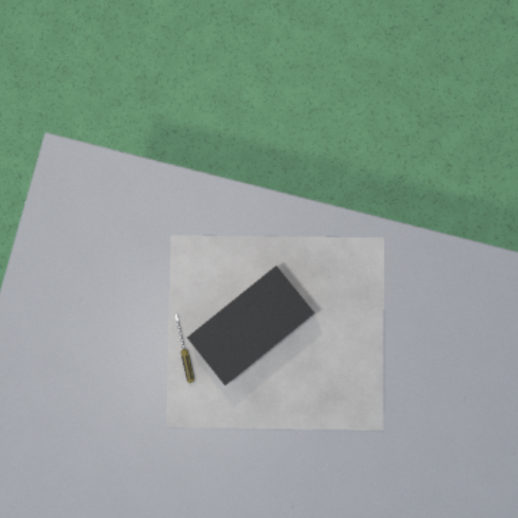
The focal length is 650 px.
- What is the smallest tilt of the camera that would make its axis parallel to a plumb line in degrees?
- 5°.
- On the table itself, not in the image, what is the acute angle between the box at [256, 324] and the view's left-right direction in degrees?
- 39°.
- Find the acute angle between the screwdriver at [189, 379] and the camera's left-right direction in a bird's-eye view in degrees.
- 77°.
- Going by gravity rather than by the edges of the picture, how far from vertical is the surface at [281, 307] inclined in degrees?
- 90°.
